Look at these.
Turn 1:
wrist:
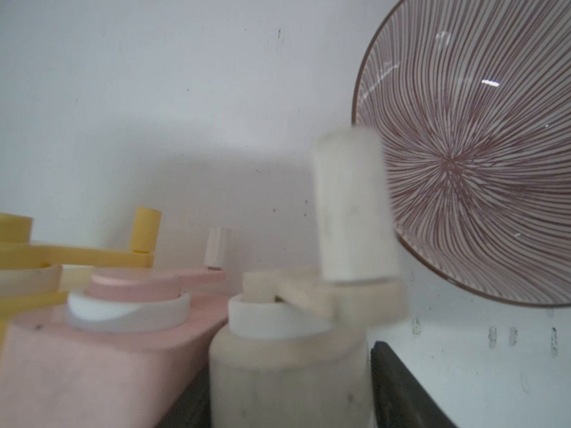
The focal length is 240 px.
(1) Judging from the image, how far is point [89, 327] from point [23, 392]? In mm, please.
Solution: ~20 millimeters.
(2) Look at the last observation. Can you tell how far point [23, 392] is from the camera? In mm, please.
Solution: ~62 millimeters.
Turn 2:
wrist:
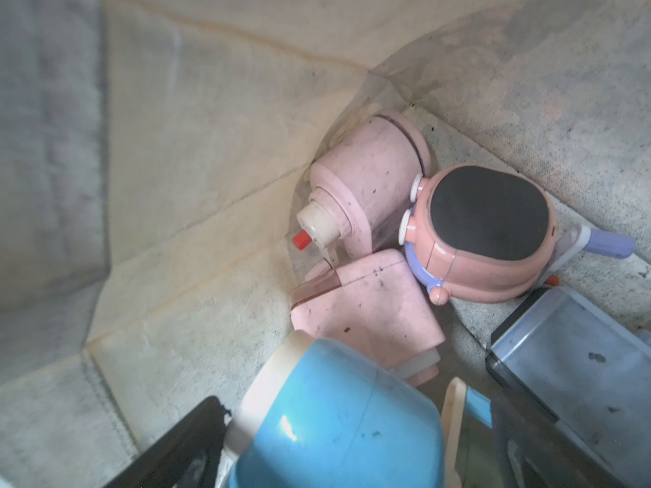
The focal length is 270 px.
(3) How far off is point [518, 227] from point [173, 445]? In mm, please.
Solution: ~174 millimeters.
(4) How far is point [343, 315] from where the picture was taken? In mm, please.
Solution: ~172 millimeters.
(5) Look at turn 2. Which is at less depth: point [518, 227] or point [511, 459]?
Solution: Point [511, 459].
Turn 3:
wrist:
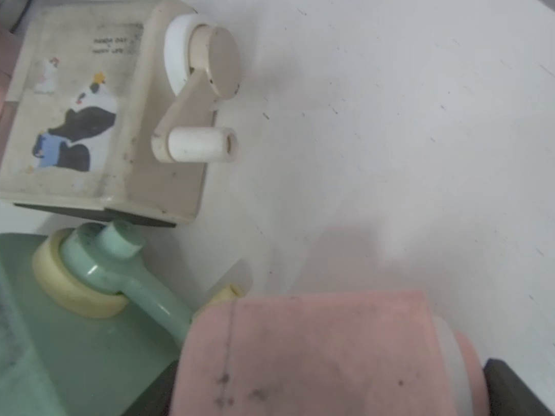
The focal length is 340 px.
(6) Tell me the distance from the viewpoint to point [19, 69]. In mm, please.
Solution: ~139 millimeters.
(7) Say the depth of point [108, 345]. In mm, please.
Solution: ~122 millimeters.
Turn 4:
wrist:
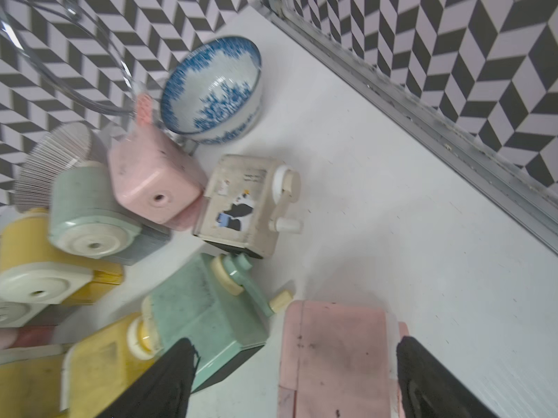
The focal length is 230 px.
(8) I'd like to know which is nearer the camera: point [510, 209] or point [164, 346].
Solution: Point [164, 346].
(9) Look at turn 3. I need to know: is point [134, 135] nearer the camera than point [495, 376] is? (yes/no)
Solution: No.
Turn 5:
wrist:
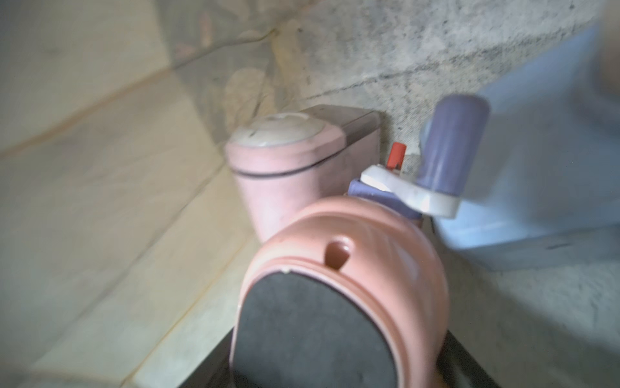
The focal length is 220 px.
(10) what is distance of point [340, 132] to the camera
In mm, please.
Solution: ~120 millimeters.
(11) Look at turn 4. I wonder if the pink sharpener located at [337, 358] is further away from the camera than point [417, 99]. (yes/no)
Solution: No.
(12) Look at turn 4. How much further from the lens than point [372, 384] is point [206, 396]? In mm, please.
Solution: ~68 millimeters.
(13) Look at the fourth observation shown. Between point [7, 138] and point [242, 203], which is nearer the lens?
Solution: Point [242, 203].
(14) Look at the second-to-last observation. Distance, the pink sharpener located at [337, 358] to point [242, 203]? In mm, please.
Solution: ~120 millimeters.
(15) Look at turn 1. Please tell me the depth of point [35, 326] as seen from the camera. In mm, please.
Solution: ~65 millimeters.
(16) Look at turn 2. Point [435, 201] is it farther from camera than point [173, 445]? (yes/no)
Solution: Yes.
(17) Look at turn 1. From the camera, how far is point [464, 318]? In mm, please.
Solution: ~131 millimeters.
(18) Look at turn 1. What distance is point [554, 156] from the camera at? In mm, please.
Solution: ~120 millimeters.
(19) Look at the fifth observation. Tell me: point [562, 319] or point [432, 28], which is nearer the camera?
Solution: Point [562, 319].
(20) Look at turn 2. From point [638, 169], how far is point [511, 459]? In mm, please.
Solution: ~239 millimeters.
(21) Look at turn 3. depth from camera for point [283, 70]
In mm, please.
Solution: ~163 millimeters.
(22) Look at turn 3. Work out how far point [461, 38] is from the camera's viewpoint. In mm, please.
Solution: ~145 millimeters.
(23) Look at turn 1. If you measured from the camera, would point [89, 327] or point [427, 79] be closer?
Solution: Point [89, 327].
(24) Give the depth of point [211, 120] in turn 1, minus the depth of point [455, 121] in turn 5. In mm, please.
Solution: 99 millimeters.
